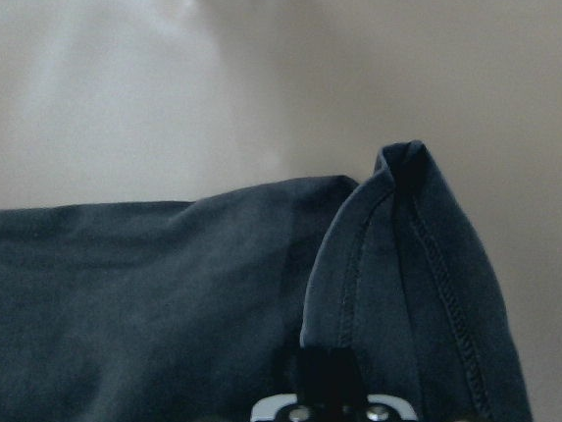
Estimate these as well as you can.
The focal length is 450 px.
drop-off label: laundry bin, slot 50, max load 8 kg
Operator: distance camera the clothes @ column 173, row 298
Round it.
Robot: 18 cm
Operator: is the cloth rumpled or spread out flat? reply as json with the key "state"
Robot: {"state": "rumpled"}
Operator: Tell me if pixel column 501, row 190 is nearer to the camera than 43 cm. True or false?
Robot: True
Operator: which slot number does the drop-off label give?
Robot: the label gives slot 50.
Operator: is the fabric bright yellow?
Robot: no, the fabric is a dark bluish grey.
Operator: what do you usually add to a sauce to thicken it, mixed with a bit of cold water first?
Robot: cornstarch
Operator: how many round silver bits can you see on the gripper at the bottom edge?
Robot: two of them
